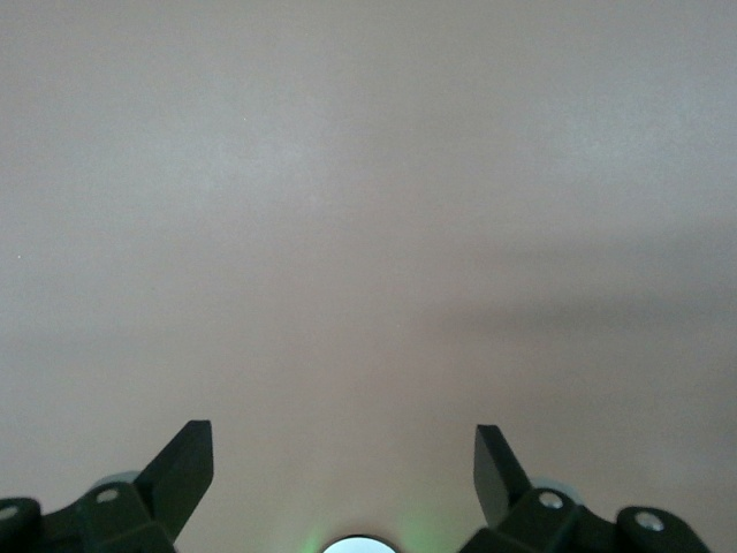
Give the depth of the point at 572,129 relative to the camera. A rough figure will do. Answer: approx. 58 centimeters
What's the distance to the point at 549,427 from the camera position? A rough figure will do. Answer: approx. 65 centimeters
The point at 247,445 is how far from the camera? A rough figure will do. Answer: approx. 67 centimeters
